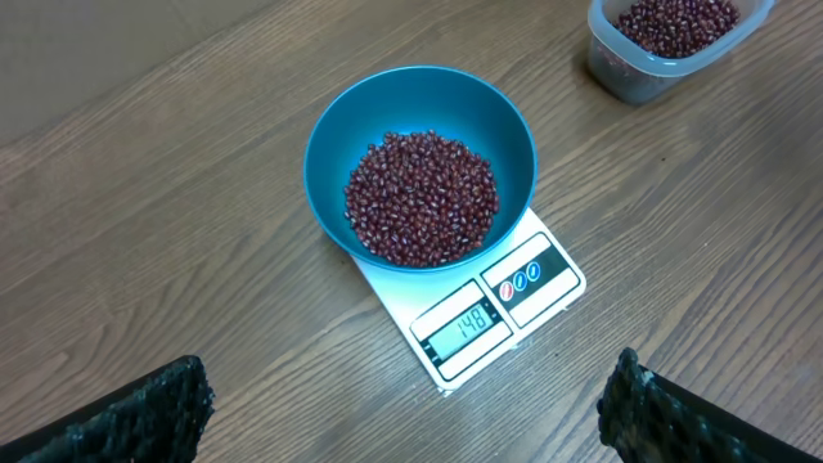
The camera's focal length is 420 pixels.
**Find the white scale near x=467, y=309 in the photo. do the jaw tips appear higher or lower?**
lower

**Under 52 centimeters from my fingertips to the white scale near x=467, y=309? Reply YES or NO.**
YES

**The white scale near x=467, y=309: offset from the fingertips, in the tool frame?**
right: 4.5 centimeters; down: 13.5 centimeters; forward: 21.0 centimeters

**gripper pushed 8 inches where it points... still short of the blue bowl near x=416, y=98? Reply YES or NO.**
YES

